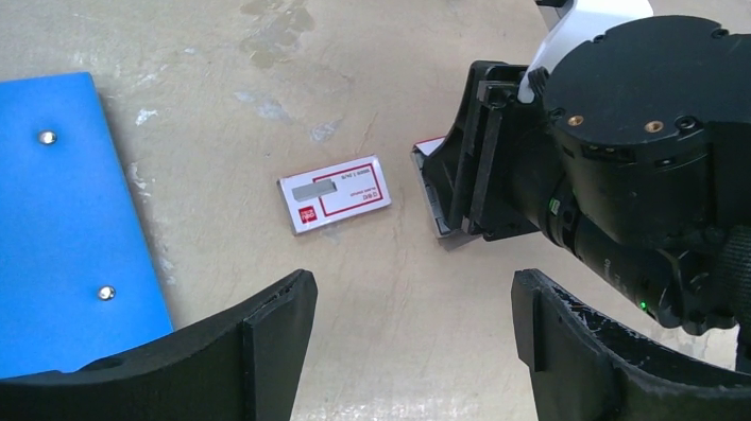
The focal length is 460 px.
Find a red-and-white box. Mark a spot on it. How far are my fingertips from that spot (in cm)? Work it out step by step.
Where the fingertips would meet: pixel (419, 281), depth ~ 14.8 cm
Red-and-white box: pixel (331, 193), depth ~ 30.4 cm
Forward = object depth - fingertip depth = 30.4 - 14.8 = 15.6 cm
Right of the fingertips ~ -6.6 cm
Down from the fingertips ~ -3.2 cm
Total distance = sqrt(forward**2 + right**2 + down**2) = sqrt(15.6**2 + (-6.6)**2 + (-3.2)**2) = 17.2 cm
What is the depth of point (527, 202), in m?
0.232
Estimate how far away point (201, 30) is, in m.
0.296
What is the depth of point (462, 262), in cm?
35.8
